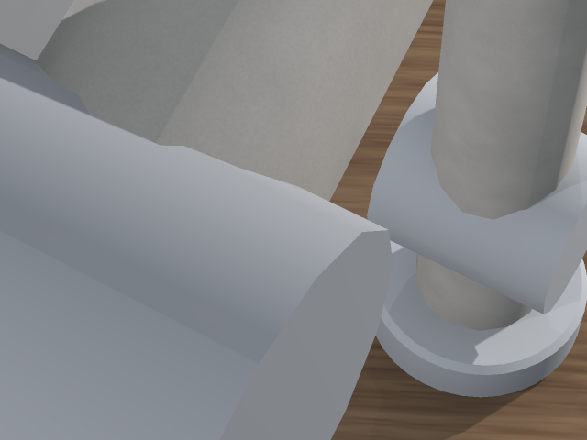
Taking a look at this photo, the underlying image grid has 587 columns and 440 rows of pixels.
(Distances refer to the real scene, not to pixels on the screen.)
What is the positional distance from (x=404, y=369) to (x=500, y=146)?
0.217m

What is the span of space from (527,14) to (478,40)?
0.123 feet

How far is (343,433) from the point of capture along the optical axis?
3.290ft

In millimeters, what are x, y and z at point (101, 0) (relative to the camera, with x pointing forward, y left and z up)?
(386, 42, 49)

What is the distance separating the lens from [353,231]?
1.154 feet

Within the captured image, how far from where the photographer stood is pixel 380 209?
36.68 inches

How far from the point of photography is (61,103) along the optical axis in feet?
1.201

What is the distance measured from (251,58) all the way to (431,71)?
0.783 m

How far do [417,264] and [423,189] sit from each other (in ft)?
0.344

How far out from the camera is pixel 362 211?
1.087 meters

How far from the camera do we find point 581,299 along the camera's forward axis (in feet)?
3.328

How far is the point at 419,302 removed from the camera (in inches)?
39.80

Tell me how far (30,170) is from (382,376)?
27.22 inches

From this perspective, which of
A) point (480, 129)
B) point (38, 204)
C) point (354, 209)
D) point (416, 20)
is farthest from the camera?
point (354, 209)

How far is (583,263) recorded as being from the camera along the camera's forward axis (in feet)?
3.382

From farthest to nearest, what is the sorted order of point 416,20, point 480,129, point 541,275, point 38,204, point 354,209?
1. point 354,209
2. point 541,275
3. point 480,129
4. point 416,20
5. point 38,204

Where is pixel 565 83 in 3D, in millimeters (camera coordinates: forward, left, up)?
(807, -125, 63)

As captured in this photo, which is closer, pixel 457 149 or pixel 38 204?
pixel 38 204

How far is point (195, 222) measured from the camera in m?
0.342

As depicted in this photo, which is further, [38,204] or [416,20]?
[416,20]

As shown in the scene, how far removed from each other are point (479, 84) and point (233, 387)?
1.653 ft

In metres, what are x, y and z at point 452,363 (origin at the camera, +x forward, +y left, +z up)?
(0.990, -0.090, -0.081)
